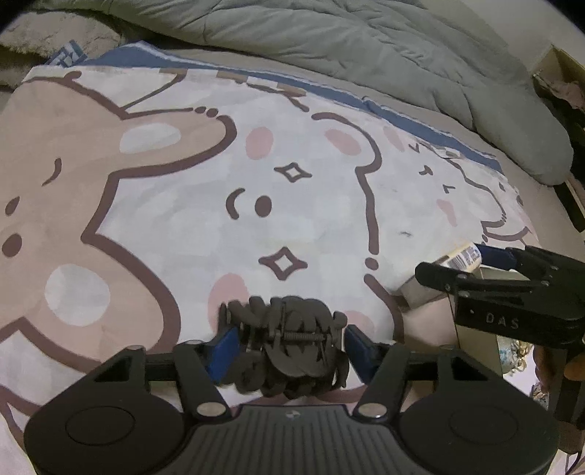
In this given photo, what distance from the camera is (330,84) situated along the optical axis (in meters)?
0.406

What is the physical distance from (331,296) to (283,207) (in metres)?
0.087

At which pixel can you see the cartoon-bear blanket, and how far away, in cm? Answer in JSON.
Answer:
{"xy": [183, 205], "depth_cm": 20.8}

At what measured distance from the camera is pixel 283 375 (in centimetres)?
13.2

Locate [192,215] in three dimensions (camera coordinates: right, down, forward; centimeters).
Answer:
(-8.0, -4.2, 20.7)

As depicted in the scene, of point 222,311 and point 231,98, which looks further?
point 231,98

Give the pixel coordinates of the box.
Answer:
(421, 291)

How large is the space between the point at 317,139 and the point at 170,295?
0.231 metres

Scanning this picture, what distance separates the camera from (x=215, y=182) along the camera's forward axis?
22.6 cm

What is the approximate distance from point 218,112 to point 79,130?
164 mm

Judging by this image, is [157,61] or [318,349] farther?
[157,61]

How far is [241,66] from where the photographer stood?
14.12 inches

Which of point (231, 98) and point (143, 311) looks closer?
point (143, 311)

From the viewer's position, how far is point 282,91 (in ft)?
0.987

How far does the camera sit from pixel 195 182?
220 mm

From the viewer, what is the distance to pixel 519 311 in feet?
0.349

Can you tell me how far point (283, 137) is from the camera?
0.273 metres

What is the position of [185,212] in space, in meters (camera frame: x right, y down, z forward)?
(-0.086, -0.045, 0.206)

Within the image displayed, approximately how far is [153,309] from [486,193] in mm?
523

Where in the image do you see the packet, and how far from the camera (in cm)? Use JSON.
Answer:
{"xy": [463, 256], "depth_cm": 21.0}
